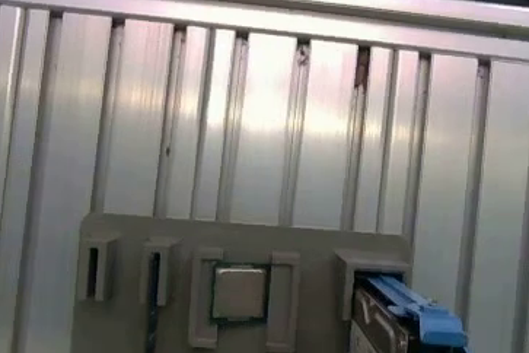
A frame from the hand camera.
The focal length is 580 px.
Is the processor chip too wide for fingers limited to a 2 centimeters opening? Reply YES or NO.
Answer:
YES.
Which side of the image would the disk move toward on its way to the processor chip, the left or the right?
Answer:
Left.
Destination is the processor chip. Moving the disk there: closer to the camera or farther from the camera?
Answer:
Farther.
